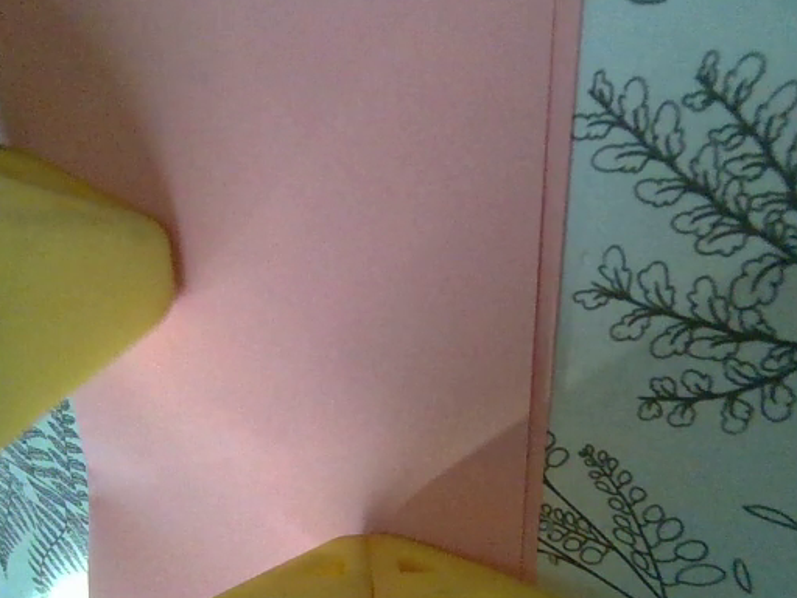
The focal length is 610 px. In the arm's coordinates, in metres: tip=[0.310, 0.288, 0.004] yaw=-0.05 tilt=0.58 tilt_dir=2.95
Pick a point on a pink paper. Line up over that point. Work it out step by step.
Pink paper: pixel (329, 125)
Spot straight below the gripper: (374, 566)
Gap right in the picture: about -0.004 m
Gap up in the picture: about 0.065 m
Picture right, in the arm's axes = (cos(yaw), sin(yaw)) = (cos(-0.05), sin(-0.05)) = (0.999, -0.050)
Picture up, in the arm's axes = (-sin(yaw), cos(yaw)) = (0.050, 0.999)
Move = gap right * picture right + gap up * picture up = -0.004 * (0.999, -0.050) + 0.065 * (0.050, 0.999) = (-0.001, 0.065) m
Goal = tip + move = (0.310, 0.288) + (-0.001, 0.065) = (0.309, 0.353) m
Distance to move = sqrt((-0.001)^2 + 0.065^2) = 0.065 m
Lined up before the move (within 0.02 m)? 0.065 >= 0.02, so no
